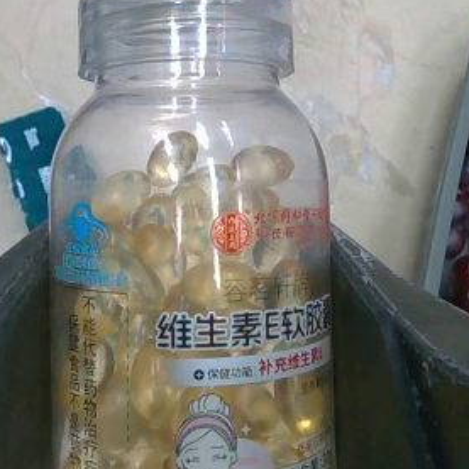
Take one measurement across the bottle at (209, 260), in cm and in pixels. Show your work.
Actual size ≈ 4.6 cm
Opposite edges: (53, 264), (327, 258)
Size in the image = √((327 - 53)² + (264 - 258)²) = 274 px
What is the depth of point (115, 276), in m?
0.10
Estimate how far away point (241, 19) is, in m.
0.11
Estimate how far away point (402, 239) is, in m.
0.42
